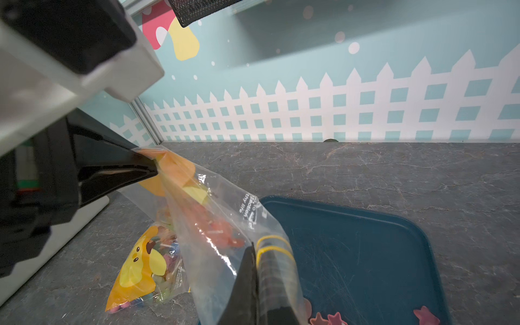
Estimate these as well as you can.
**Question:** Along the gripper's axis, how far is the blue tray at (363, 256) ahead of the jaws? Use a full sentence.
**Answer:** The axial distance from the jaws to the blue tray is 115 mm.

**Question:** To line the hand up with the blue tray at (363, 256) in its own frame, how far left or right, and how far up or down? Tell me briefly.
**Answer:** Shift 155 mm to the right and 150 mm down.

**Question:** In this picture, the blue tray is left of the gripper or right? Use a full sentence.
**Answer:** To grasp the blue tray, the jaws have to slide right.

